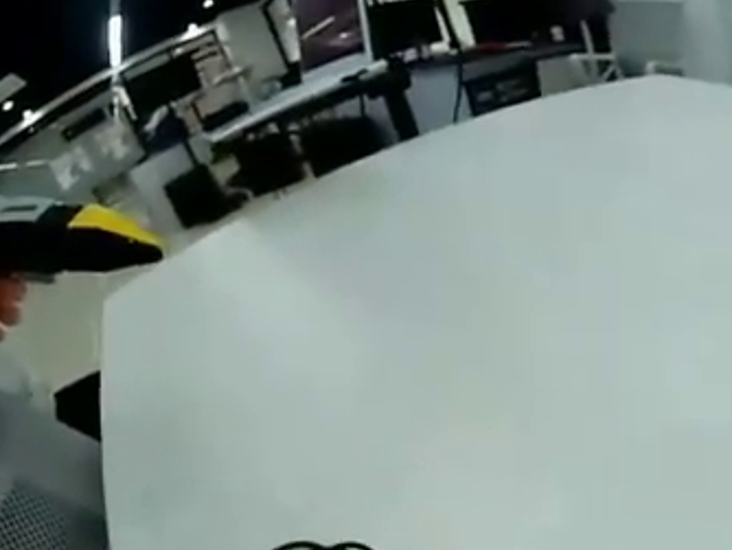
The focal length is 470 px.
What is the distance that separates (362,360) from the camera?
23.1 centimetres

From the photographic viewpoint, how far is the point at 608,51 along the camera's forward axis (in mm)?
1978

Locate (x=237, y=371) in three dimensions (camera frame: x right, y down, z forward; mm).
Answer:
(-74, 54, 256)

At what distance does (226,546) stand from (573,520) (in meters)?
0.130

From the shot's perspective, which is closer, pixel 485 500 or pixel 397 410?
pixel 485 500

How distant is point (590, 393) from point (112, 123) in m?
5.473

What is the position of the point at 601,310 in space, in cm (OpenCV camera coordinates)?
(11.8, 1.3, 21.2)

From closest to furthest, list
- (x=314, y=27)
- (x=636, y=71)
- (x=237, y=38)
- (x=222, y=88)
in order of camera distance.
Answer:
(x=314, y=27) < (x=636, y=71) < (x=222, y=88) < (x=237, y=38)

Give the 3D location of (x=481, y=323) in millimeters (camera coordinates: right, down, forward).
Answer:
(58, 23, 230)

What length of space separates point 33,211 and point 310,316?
173mm

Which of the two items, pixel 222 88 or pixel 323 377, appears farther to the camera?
pixel 222 88

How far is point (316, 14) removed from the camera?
73.0 centimetres

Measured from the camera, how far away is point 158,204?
341.2 cm

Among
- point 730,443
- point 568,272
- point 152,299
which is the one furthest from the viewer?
point 152,299

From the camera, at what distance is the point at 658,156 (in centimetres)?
37.6

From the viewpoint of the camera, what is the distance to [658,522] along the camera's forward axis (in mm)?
112

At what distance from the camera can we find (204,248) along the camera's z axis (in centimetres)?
49.5

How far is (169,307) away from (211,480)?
22.9 cm

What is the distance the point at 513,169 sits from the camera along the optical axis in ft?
1.363

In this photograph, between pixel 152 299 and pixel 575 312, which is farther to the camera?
pixel 152 299

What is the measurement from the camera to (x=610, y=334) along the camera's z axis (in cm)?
19.5

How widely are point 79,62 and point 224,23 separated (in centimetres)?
165.1

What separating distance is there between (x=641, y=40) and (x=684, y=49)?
0.241 metres
